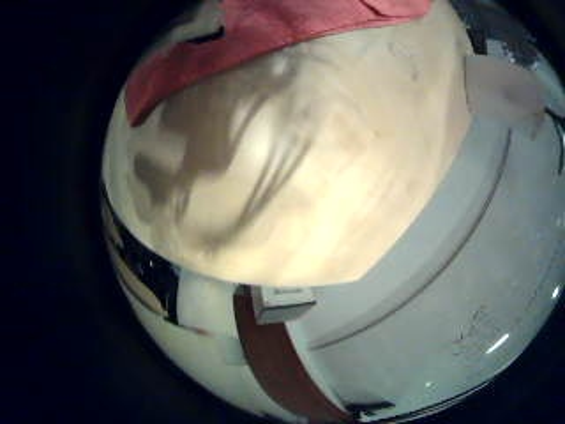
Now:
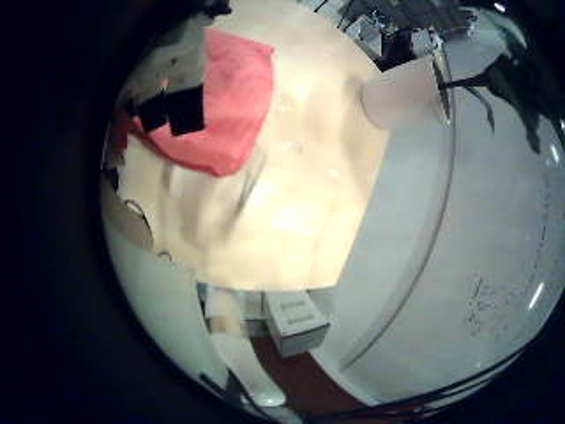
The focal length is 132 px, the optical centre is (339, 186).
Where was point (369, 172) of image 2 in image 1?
[449, 156]
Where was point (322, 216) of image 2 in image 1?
[393, 194]
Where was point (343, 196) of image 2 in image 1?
[422, 175]
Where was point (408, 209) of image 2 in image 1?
[440, 213]
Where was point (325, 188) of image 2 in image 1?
[415, 152]
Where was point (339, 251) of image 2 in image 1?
[381, 246]
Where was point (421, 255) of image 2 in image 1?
[435, 265]
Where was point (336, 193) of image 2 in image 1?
[419, 167]
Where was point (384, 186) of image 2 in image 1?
hidden
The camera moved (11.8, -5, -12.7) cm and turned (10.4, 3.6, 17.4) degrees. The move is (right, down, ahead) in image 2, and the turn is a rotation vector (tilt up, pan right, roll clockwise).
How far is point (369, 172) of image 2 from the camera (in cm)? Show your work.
Same point in image 1: (449, 156)
Lens distortion: too large to triangulate
Estimated depth ≈ 40.3 cm
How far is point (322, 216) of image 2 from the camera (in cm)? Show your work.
Same point in image 1: (393, 194)
Lens distortion: small
With the camera's turn undone = (393, 194) rotated by (-10.4, -3.6, -17.4) degrees = (388, 202)
Parallax in x = 388 - 322 = 66 px
Pixels from centre = 388 - 339 = 49 px
Depth = (focal length · move right - pixels from centre · move ahead) / parallax = (132 · 11.8 - 49 · (-12.7)) / 66 = (1557.6 - (-622.3)) / 66 = 2179.9 / 66 = 33.0 cm
